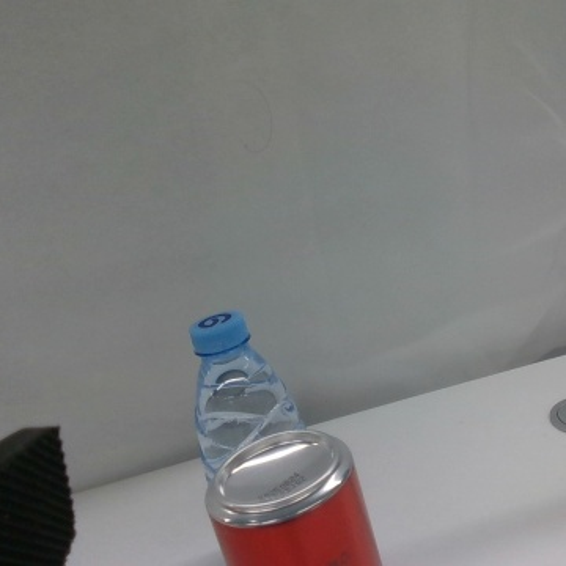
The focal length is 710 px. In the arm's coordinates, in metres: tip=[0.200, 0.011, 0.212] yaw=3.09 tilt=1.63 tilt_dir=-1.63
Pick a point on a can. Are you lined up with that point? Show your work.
Can: pixel (285, 497)
Going straight down, the gripper lands: below the picture
Error right in the picture ≈ -0.046 m
Error up in the picture ≈ 0.144 m
Picture right, in the arm's axes = (cos(yaw), sin(yaw)) = (cos(3.09), sin(3.09)) = (-0.999, 0.052)
Picture up, in the arm's axes = (-sin(yaw), cos(yaw)) = (-0.052, -0.999)
Move = error right * picture right + error up * picture up = -0.046 * (-0.999, 0.052) + 0.144 * (-0.052, -0.999) = (0.038, -0.146) m
Goal = tip + move = (0.200, 0.011) + (0.038, -0.146) = (0.238, -0.135) m
Distance to move = sqrt(0.038^2 + (-0.146)^2) = 0.151 m
Lined up (within 0.02 m)? 0.151 >= 0.02, so no
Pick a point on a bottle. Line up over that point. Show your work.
Bottle: pixel (247, 409)
Going straight down, the gripper lands: below the picture
Error right in the picture ≈ -0.081 m
Error up in the picture ≈ 0.262 m
Picture right, in the arm's axes = (cos(yaw), sin(yaw)) = (cos(3.09), sin(3.09)) = (-0.999, 0.052)
Picture up, in the arm's axes = (-sin(yaw), cos(yaw)) = (-0.052, -0.999)
Move = error right * picture right + error up * picture up = -0.081 * (-0.999, 0.052) + 0.262 * (-0.052, -0.999) = (0.067, -0.266) m
Goal = tip + move = (0.200, 0.011) + (0.067, -0.266) = (0.267, -0.255) m
Distance to move = sqrt(0.067^2 + (-0.266)^2) = 0.274 m
Lined up already (within 0.02 m)? 0.274 >= 0.02, so no
